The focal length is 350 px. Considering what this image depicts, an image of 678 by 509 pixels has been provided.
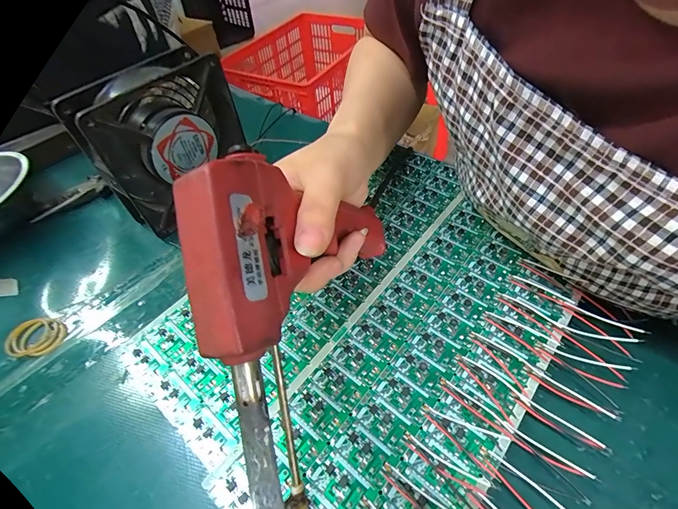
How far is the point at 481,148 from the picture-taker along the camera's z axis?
220 mm

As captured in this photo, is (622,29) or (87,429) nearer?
(622,29)

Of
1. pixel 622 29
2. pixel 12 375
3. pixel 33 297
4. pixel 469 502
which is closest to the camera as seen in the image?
pixel 622 29

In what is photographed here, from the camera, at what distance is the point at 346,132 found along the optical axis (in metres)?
0.229

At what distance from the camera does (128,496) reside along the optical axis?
191 mm

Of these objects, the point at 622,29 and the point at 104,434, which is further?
the point at 104,434

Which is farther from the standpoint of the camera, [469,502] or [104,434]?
[104,434]

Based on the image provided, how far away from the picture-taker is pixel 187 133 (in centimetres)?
28.5

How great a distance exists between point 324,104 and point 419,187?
116.2 centimetres

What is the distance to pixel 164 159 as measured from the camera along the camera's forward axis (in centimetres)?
28.0

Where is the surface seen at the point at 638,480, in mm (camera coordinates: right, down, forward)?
(157, 118, 181)

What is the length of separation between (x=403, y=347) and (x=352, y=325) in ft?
0.121

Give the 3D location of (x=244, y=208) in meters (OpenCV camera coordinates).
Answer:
(-0.040, -0.019, 0.146)

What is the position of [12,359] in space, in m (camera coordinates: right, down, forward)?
(-0.231, 0.074, 0.244)

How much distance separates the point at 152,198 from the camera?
323 millimetres

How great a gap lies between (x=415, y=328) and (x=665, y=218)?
139 mm

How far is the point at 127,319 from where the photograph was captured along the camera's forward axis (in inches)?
10.18

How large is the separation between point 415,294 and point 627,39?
172 mm

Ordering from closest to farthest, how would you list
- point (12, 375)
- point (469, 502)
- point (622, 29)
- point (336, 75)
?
point (622, 29) → point (469, 502) → point (12, 375) → point (336, 75)

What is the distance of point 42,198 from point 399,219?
338 mm

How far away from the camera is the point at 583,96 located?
0.163 meters

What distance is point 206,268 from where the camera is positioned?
0.451 feet

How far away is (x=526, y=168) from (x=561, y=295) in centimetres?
10.2
